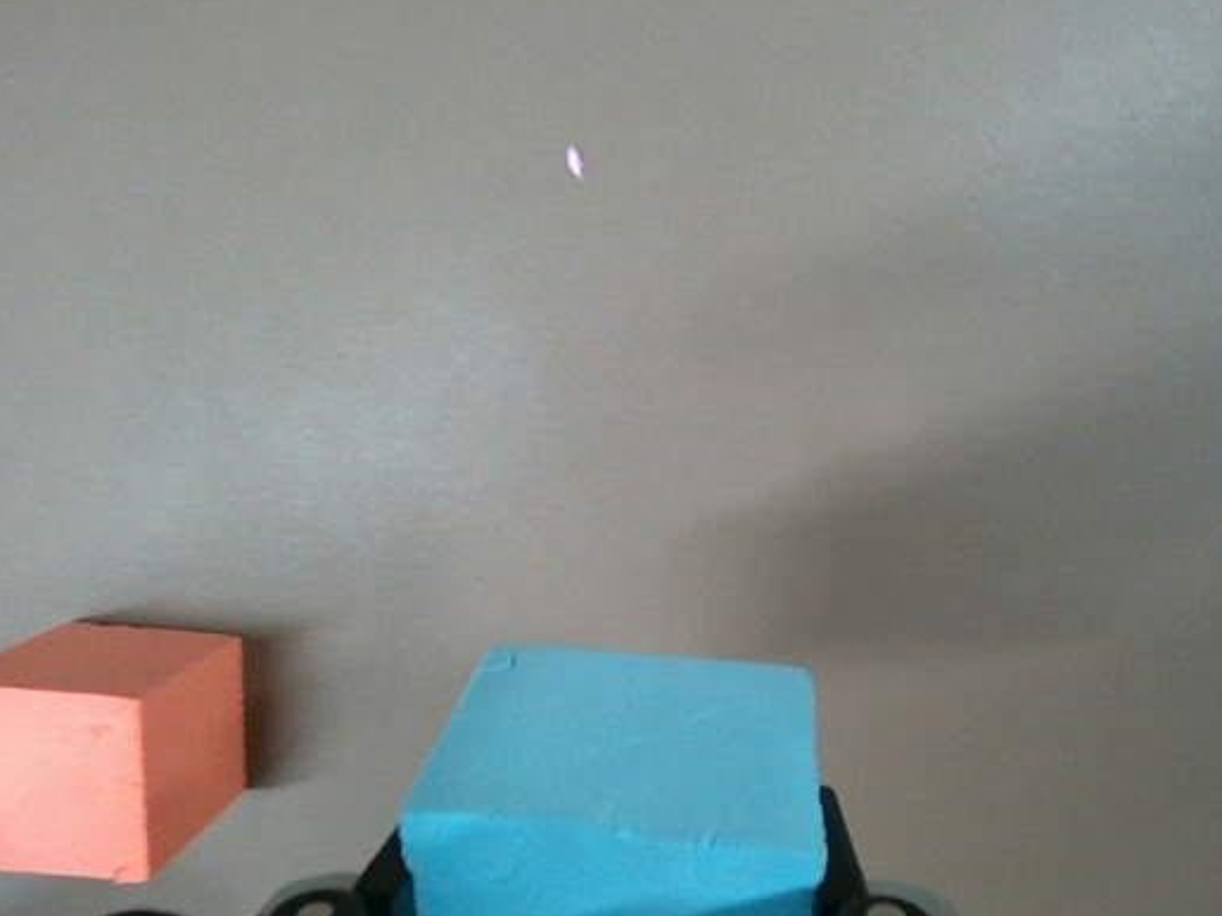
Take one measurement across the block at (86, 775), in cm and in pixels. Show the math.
True size: about 8.3 cm
Opposite edges: (86, 625), (86, 876)
Size in the image = 876 - 625 = 251 px
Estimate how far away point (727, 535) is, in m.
0.31
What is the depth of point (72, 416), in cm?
30.9
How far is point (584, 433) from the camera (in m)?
0.30
